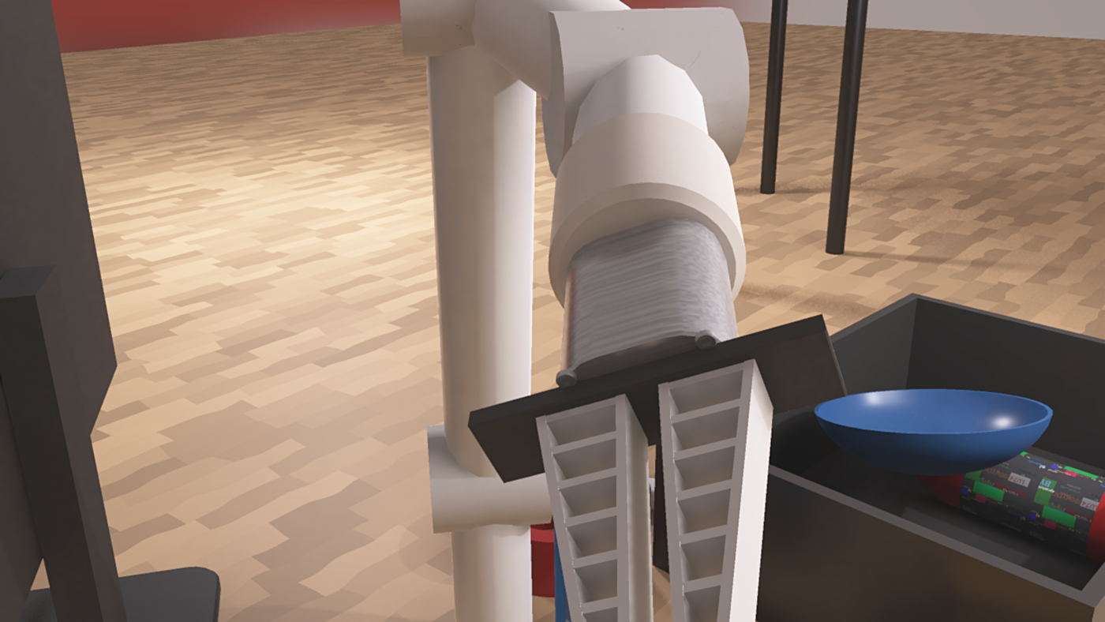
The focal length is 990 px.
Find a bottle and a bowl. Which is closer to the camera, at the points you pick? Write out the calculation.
Bottle: at (1033, 500), depth ≈ 76.2 cm
Bowl: at (934, 418), depth ≈ 84.0 cm
Compare the depths: 76.2 < 84.0
Closer to the camera: bottle
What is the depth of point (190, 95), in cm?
313.3
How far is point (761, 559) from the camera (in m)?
0.684
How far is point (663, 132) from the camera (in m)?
0.283
